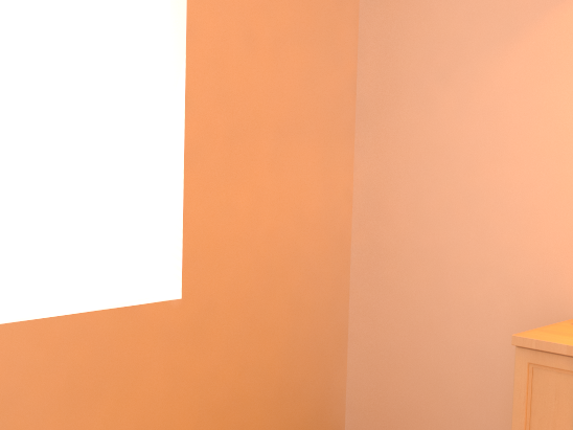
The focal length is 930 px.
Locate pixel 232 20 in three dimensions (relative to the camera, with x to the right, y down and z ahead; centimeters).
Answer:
(-23, -82, 393)

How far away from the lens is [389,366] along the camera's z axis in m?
4.55

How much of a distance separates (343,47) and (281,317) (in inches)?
52.3

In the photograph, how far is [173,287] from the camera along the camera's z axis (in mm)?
3855

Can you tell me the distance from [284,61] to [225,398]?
1.53 m

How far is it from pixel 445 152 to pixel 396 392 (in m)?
1.18

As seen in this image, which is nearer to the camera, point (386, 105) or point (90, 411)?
point (90, 411)

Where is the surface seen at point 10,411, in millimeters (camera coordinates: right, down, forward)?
(-983, 703, 3235)

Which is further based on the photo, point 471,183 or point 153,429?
point 471,183

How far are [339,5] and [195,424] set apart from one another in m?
2.06

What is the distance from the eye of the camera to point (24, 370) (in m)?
3.27

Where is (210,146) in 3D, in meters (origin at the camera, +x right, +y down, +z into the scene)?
(-0.32, -0.29, 3.89)

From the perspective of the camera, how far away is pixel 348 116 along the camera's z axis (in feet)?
15.0

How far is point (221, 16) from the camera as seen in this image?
3.88 m

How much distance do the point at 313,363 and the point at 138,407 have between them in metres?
1.10

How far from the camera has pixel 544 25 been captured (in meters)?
3.97

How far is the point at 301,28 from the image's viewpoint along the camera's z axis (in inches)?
168

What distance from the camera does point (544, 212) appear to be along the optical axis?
4004 mm

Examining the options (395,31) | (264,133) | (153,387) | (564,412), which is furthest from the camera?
(395,31)

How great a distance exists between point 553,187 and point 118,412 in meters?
2.01

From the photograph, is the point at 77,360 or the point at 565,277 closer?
the point at 77,360

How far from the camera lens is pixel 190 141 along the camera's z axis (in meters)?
3.80

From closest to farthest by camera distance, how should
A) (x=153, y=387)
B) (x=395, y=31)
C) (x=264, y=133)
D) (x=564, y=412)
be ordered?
(x=564, y=412) → (x=153, y=387) → (x=264, y=133) → (x=395, y=31)
